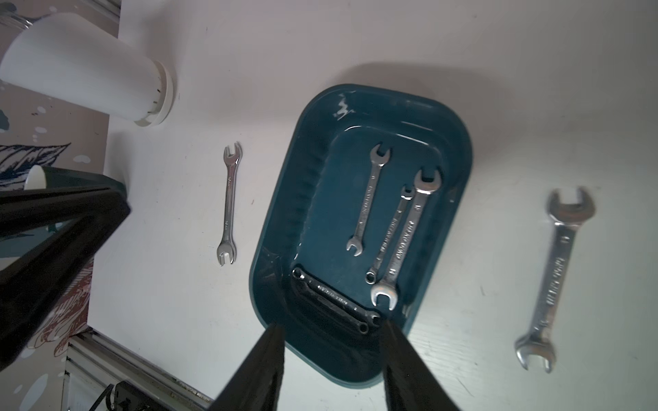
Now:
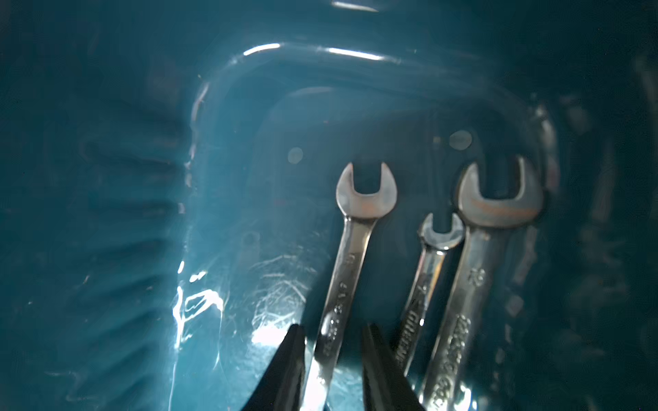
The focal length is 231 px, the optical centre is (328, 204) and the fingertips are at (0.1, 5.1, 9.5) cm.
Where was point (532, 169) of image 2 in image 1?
[438, 173]
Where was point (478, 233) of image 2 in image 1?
[420, 193]
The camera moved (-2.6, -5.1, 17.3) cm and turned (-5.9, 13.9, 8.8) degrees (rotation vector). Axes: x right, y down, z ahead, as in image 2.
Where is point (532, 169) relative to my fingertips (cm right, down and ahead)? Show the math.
Match in image 1: (438, 173)
Lens distortion: small
Corrected for the turn = (438, 173) rotated by (5.9, -13.9, -8.8) degrees = (370, 140)
Disparity in x = 370 - 532 = -162 px
Pixels from centre = 370 - 328 = 42 px
Depth = (focal length * move right - pixels from centre * move ahead) / disparity = (231 * (-2.6) - 42 * 17.3) / (-162) = (-600.6 - 726.6) / (-162) = -1327.2 / (-162) = 8.2 cm
Right of the camera = (x - centre x) * depth / focal length = (532 - 328) * 8.2 / 231 = 7.2 cm
Down from the camera = (y - centre y) * depth / focal length = (169 - 204) * 8.2 / 231 = -1.2 cm
Offset = (right, down, depth) - fingertips = (7.2, -1.2, 8.2) - (0.1, 5.1, 9.5) = (7.1, -6.3, -1.3) cm
If I closed now, would that point be between the fingertips? no
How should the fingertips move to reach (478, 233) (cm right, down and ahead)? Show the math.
Match in image 1: (420, 193)
Lens distortion: small
Corrected for the turn = (420, 193) rotated by (5.9, -13.9, -8.8) degrees = (356, 161)
Disparity in x = 356 - 478 = -122 px
Pixels from centre = 356 - 328 = 28 px
Depth = (focal length * move right - pixels from centre * move ahead) / disparity = (231 * (-2.6) - 28 * 17.3) / (-122) = (-600.6 - 484.4) / (-122) = -1085 / (-122) = 8.9 cm
Right of the camera = (x - centre x) * depth / focal length = (478 - 328) * 8.9 / 231 = 5.8 cm
Down from the camera = (y - centre y) * depth / focal length = (233 - 204) * 8.9 / 231 = 1.1 cm
Offset = (right, down, depth) - fingertips = (5.8, 1.1, 8.9) - (0.1, 5.1, 9.5) = (5.7, -4.0, -0.6) cm
If I closed now, would that point be between the fingertips? no
